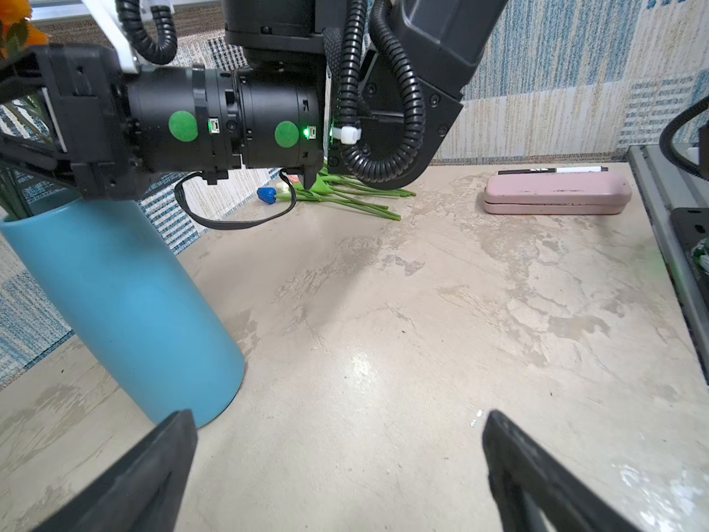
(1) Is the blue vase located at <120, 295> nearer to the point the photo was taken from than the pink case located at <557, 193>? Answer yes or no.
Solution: yes
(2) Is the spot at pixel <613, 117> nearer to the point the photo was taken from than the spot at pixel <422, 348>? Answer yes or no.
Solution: no
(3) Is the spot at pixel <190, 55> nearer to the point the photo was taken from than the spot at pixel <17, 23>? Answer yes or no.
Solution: no
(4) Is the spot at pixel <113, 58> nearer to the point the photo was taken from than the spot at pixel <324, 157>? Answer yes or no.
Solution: yes
